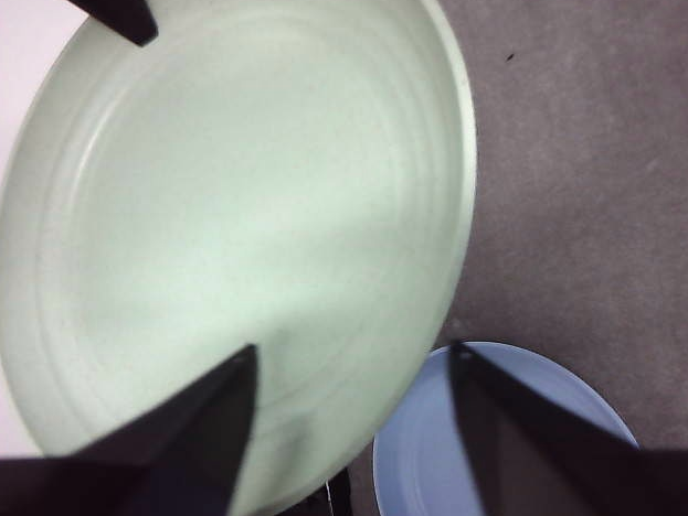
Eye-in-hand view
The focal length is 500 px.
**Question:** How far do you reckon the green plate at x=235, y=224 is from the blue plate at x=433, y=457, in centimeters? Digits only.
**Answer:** 29.5

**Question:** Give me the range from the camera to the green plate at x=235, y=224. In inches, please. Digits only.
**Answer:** 6.6

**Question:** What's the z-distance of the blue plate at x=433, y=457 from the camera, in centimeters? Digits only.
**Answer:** 38.7

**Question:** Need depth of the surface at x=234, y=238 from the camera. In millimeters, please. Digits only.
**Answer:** 166

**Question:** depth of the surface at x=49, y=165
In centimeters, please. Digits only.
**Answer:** 19.4

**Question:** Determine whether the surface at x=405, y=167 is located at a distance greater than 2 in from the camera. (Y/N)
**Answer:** Y

